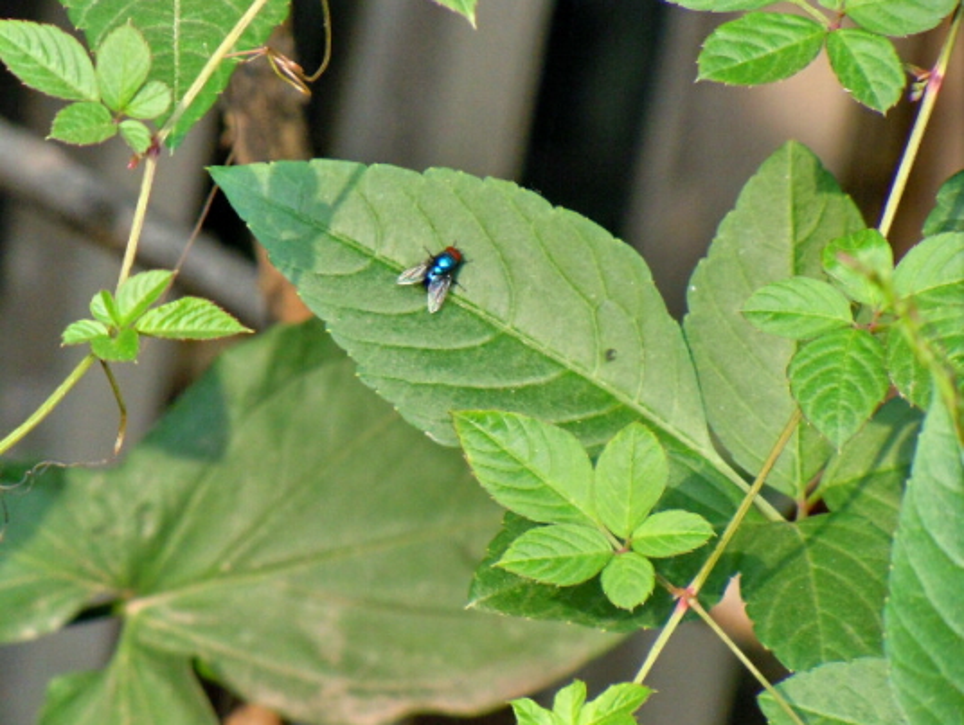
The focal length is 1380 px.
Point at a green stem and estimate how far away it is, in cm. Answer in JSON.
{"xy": [720, 549], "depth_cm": 24.6}
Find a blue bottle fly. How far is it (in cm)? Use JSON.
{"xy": [436, 276], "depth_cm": 26.4}
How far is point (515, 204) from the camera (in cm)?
26.7
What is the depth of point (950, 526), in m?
0.20
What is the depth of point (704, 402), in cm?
27.6
